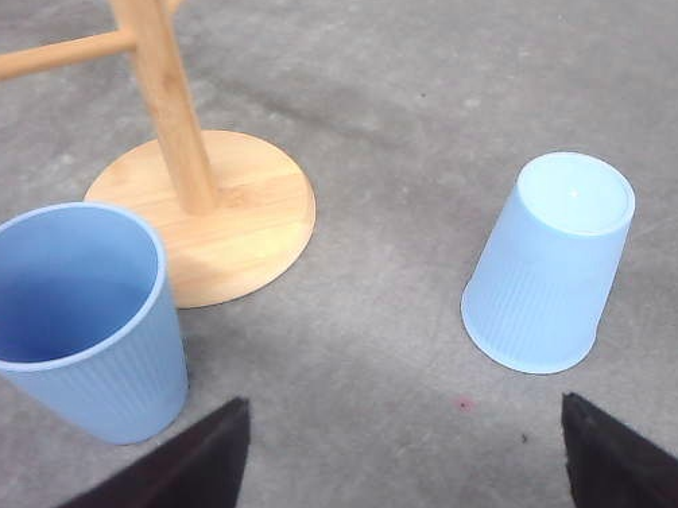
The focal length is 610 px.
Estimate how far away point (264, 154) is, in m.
0.431
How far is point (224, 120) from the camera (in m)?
0.468
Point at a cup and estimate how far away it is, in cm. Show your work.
Position in the image: (69, 311)
Opposite edges: (50, 207), (85, 429)
Apparent span = √((85 - 50)² + (429 - 207)²) = 225 px
True span ≈ 10.3 cm
Depth = focal length · true span / apparent span = 610 · 10.3 / 225 = 27.9 cm
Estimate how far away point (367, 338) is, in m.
0.362
